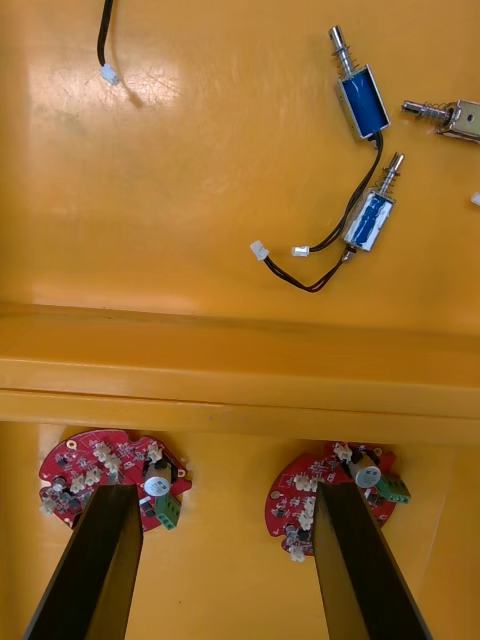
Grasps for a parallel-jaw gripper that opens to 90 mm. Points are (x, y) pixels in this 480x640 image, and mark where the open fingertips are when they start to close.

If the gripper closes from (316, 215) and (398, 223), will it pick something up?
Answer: Yes

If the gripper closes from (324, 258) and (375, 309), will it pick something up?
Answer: No

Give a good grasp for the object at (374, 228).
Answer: [[333, 193], [386, 254]]

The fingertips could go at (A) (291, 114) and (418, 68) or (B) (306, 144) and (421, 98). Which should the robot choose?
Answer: A

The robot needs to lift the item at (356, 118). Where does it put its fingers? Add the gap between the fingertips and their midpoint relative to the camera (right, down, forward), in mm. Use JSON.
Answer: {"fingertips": [[320, 116], [390, 80]], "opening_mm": 38, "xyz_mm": [62, -106, 195]}

